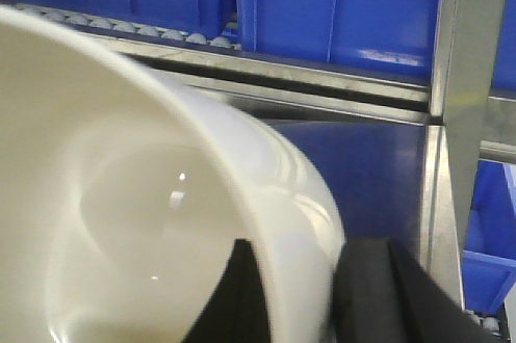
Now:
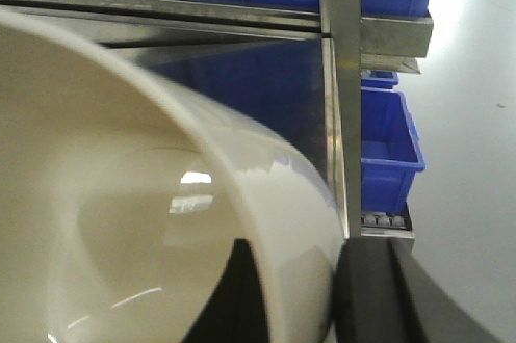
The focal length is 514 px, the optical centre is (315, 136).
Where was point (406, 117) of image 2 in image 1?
[510, 190]
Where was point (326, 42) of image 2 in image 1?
[433, 130]
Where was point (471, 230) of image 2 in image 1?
out of view
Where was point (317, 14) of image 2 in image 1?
[426, 86]
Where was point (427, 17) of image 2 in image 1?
out of view
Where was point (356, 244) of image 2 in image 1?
on the gripper
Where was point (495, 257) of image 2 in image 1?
out of view
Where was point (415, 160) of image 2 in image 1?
out of view
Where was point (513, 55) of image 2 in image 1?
out of view
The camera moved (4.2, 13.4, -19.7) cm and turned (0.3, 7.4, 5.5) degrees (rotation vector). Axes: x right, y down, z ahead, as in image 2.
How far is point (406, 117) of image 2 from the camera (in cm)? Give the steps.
Same point in image 1: (510, 190)
Lens distortion: small
Without the rotation = (510, 190) rotated by (-0.3, -7.4, -5.5) degrees = (442, 175)
Shift in y = 175 - 117 = 58 px
Pixels from centre = 175 - 136 = 39 px
Depth = (focal length * move down - pixels from centre * move ahead) / shift = (514 * 13.4 - 39 * (-19.7)) / 58 = (6887.6 - (-768.3)) / 58 = 7655.9 / 58 = 132.0 cm
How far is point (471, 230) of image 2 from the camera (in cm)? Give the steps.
Same point in image 1: out of view, so can't triangulate
Estimated depth ~ 142.7 cm
